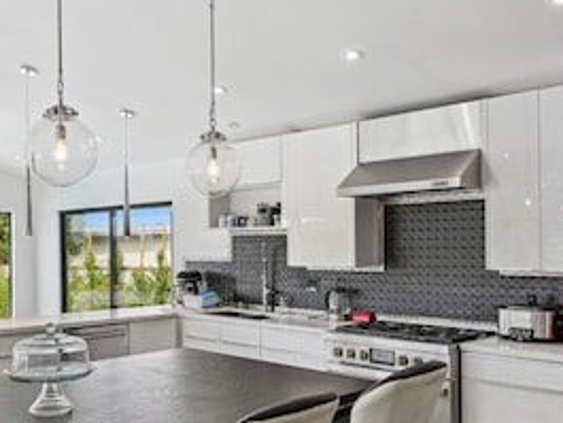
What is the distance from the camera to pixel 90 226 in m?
7.51

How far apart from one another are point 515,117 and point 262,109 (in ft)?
6.17

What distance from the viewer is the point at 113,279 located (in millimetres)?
7145

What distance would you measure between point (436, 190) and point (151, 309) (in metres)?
2.83

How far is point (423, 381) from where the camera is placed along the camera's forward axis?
220 cm

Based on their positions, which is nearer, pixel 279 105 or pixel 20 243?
pixel 279 105

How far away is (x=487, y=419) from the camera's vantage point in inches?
144

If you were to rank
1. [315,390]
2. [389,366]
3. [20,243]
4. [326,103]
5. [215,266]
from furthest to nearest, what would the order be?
[20,243], [215,266], [326,103], [389,366], [315,390]

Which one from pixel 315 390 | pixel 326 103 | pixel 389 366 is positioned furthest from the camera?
pixel 326 103

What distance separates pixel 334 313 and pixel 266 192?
4.22 ft

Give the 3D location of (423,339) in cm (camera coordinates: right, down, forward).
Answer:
(84, 77, 387)

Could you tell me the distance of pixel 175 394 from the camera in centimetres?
238

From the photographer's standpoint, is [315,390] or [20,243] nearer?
[315,390]

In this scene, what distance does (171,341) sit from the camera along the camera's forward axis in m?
5.35

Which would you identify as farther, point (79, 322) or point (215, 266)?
point (215, 266)

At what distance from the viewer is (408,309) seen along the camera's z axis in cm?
470

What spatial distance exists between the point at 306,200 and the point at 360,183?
0.64 meters

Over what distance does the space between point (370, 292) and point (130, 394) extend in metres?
2.86

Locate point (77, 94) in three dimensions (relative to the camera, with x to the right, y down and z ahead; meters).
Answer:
(-1.66, -0.94, 5.06)

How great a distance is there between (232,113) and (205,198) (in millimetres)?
1076

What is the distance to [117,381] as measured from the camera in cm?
260

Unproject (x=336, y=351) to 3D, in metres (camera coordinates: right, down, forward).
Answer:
(0.36, 0.95, 4.29)

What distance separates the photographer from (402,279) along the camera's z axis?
4.74 m
